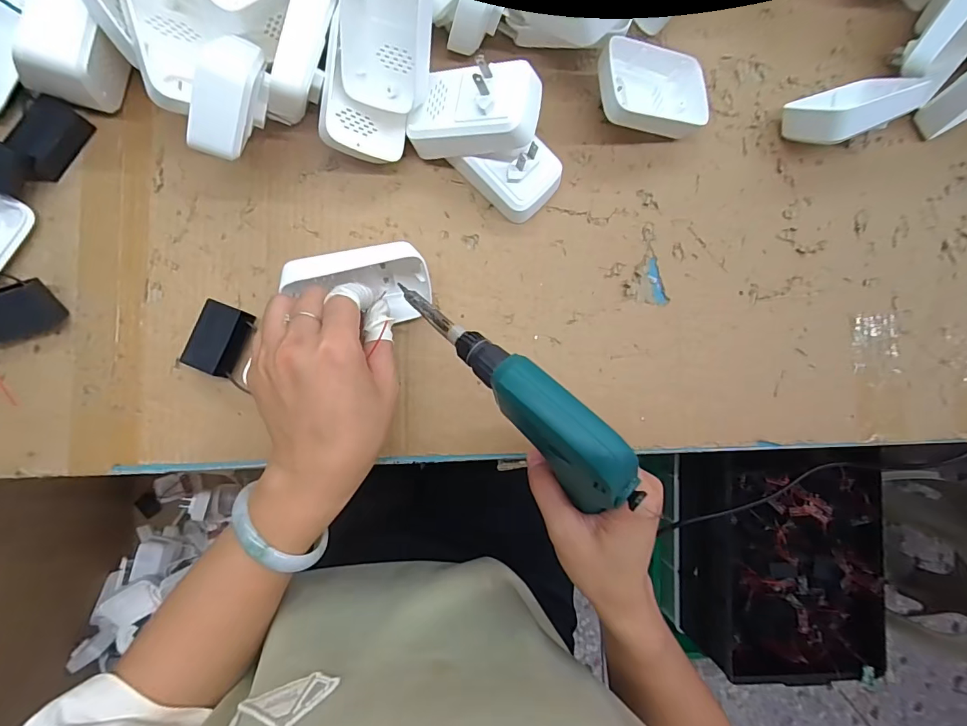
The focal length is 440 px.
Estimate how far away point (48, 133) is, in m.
0.298
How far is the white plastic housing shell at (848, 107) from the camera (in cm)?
36.5
